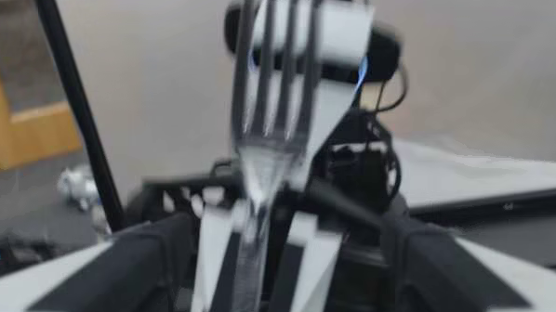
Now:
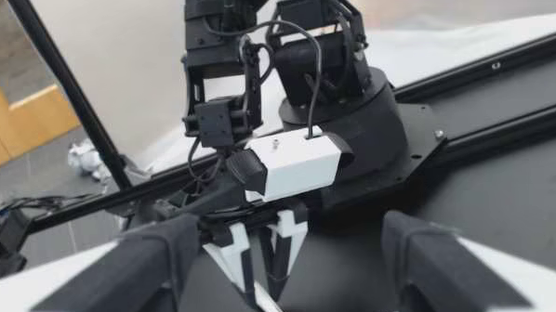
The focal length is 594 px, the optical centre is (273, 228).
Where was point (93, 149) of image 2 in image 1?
[87, 180]
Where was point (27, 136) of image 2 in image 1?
[22, 151]
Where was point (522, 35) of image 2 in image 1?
[536, 179]
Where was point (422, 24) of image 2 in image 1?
[441, 145]
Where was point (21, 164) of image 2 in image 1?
[10, 178]
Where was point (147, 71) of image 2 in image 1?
[170, 140]
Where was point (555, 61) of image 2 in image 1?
out of view
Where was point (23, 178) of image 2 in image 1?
[9, 193]
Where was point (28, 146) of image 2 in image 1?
[20, 161]
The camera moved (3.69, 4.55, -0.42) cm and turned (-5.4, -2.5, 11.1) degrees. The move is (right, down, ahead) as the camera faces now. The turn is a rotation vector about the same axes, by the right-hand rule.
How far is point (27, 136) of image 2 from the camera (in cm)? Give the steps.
Same point in image 1: (22, 151)
Lens distortion: small
With the camera's turn undone = (22, 151) rotated by (5.4, 2.5, -11.1) degrees = (34, 143)
Shift in x = 34 - 27 = 7 px, too small to triangulate
Estimated depth: about 355.1 cm
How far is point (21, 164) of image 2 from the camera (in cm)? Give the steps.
Same point in image 1: (10, 178)
Lens distortion: small
With the camera's turn undone = (10, 178) rotated by (5.4, 2.5, -11.1) degrees = (28, 172)
Shift in y = 172 - 164 = 8 px, too small to triangulate
Estimated depth: about 339.9 cm
